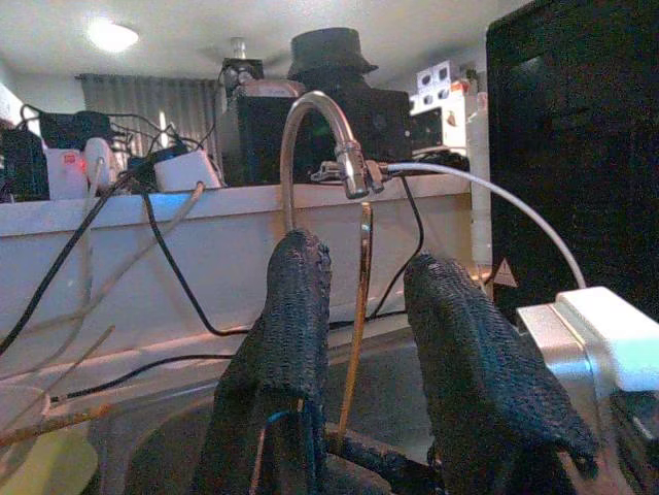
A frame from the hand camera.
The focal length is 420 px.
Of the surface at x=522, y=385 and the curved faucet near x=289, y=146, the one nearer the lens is the surface at x=522, y=385.
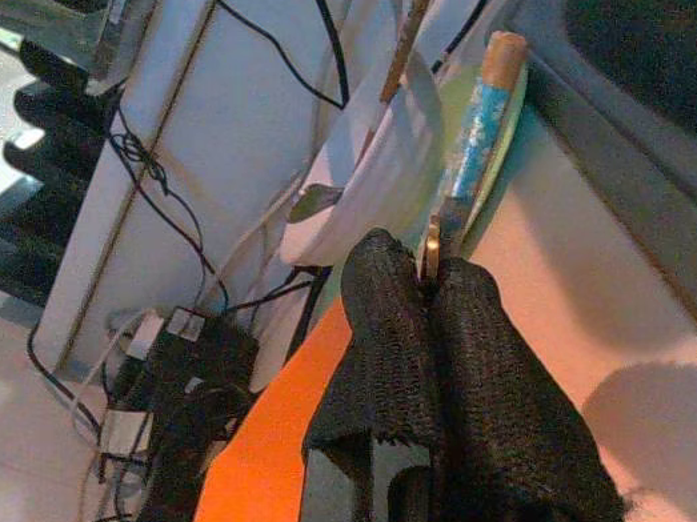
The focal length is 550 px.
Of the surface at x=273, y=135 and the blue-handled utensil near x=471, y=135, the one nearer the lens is the blue-handled utensil near x=471, y=135.
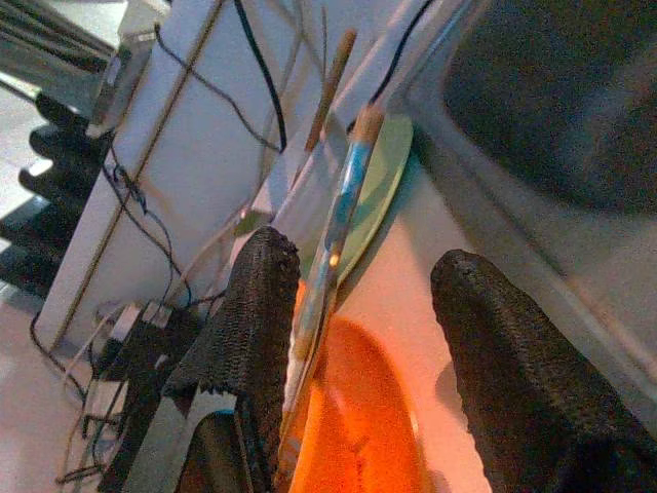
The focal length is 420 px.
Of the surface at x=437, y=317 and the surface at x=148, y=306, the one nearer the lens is the surface at x=437, y=317.
